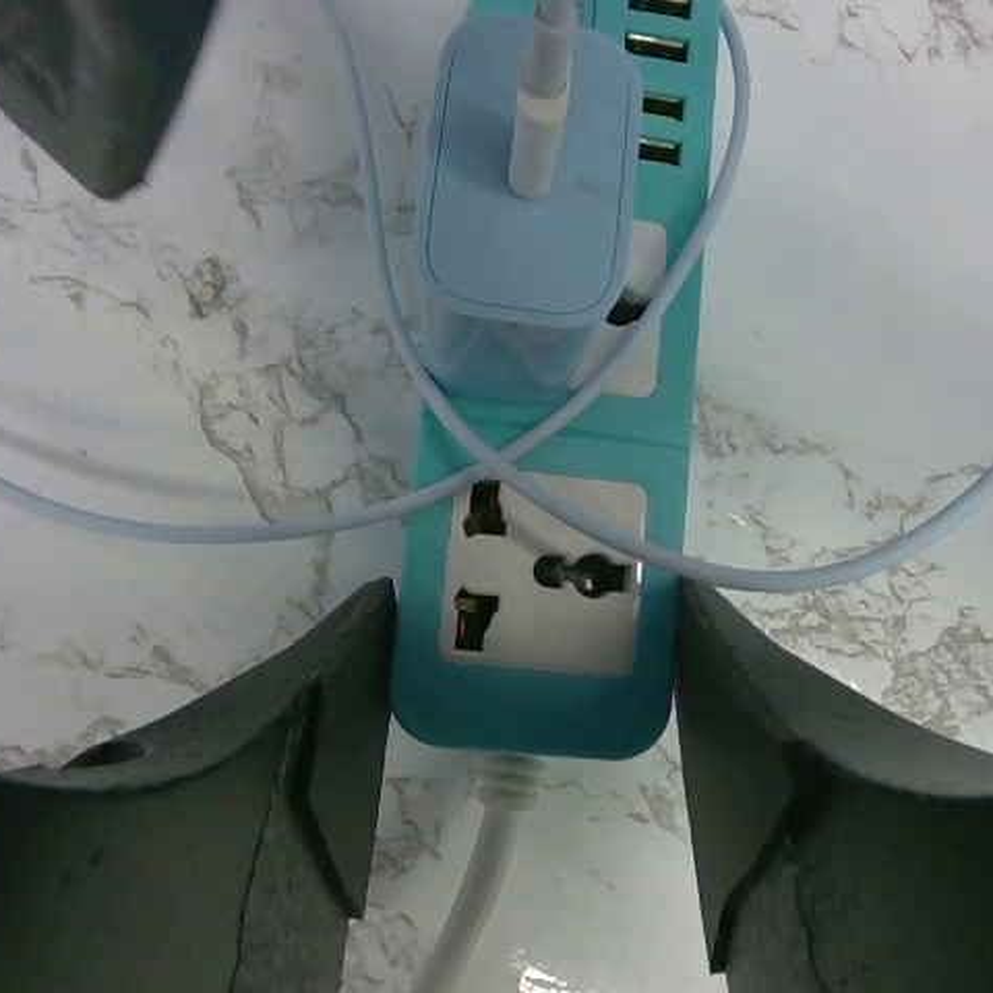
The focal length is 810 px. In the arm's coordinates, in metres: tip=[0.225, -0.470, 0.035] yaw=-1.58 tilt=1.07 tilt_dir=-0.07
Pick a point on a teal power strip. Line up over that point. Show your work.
Teal power strip: at (632, 439)
Spot straight below the gripper: (536, 601)
Gap right in the picture ≈ 0.016 m
Gap up in the picture ≈ 0.027 m
Picture right, in the arm's axes = (cos(yaw), sin(yaw)) = (cos(-1.58), sin(-1.58)) = (-0.009, -1.000)
Picture up, in the arm's axes = (-sin(yaw), cos(yaw)) = (1.000, -0.009)
Move = gap right × picture right + gap up × picture up = 0.016 × (-0.009, -1.000) + 0.027 × (1.000, -0.009) = (0.027, -0.016) m
Goal = tip + move = (0.225, -0.470) + (0.027, -0.016) = (0.252, -0.486) m
Length of the move = √(0.027² + (-0.016)²) = 0.031 m
Lined up already (within 0.02 m)? 0.031 ≥ 0.02, so no
